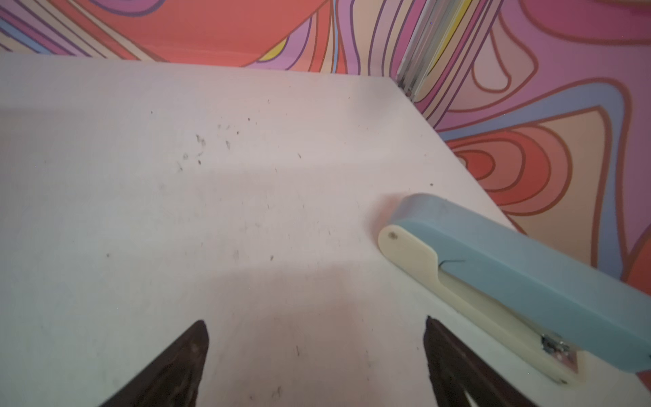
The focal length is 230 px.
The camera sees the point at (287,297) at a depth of 157 millimetres.
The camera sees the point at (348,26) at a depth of 362 millimetres.
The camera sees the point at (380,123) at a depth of 310 millimetres.
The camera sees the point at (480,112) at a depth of 326 millimetres.
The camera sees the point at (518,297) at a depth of 138 millimetres.
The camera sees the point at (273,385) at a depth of 128 millimetres.
